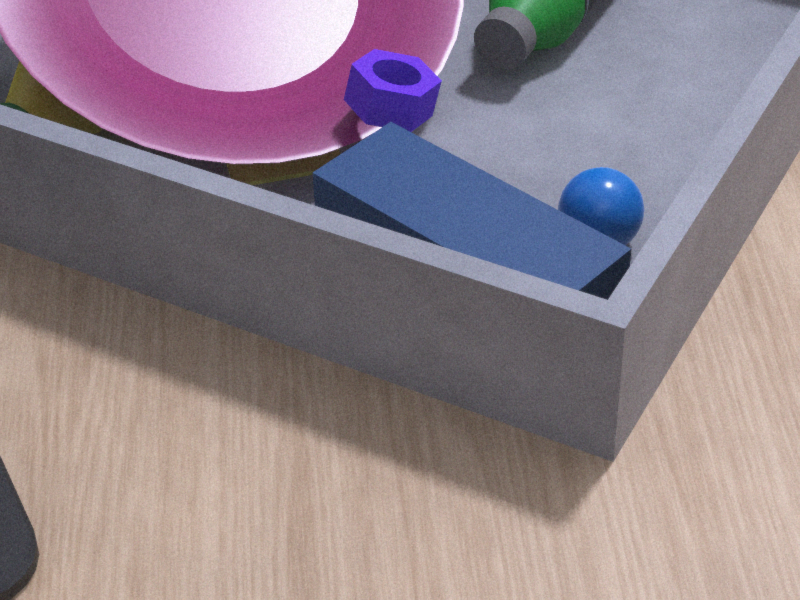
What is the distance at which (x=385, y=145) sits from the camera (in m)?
0.820

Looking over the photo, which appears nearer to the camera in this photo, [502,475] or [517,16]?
[502,475]

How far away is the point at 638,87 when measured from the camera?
929 mm

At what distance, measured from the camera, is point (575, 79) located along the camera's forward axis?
3.068 feet

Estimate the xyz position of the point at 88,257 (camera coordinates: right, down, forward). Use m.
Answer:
(-0.145, -0.020, 0.821)

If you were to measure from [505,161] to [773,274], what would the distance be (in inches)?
5.82

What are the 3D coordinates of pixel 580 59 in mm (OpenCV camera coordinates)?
(97, -129, 949)

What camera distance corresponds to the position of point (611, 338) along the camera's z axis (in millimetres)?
690

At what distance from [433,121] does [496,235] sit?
0.156 m

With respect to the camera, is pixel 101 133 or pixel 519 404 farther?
pixel 101 133

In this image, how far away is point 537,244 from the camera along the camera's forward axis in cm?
76.4

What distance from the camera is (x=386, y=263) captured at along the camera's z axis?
72.6 cm

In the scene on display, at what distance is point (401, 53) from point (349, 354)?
19.5cm

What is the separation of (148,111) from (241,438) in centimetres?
18.9

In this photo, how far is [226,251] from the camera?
30.33 inches

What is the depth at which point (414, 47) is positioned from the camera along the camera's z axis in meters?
0.898

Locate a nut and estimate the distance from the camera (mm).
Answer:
[392, 89], 836 mm

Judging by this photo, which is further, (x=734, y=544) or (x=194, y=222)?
(x=194, y=222)
